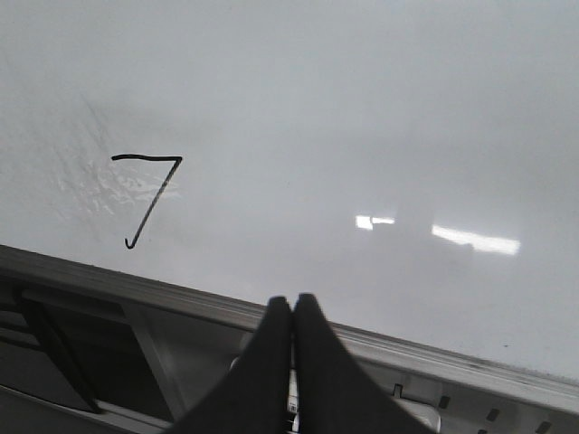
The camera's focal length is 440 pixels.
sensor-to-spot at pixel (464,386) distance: 27.8 cm.
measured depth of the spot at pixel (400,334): 29.0 cm.
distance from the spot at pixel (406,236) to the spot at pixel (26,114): 31.0 cm.
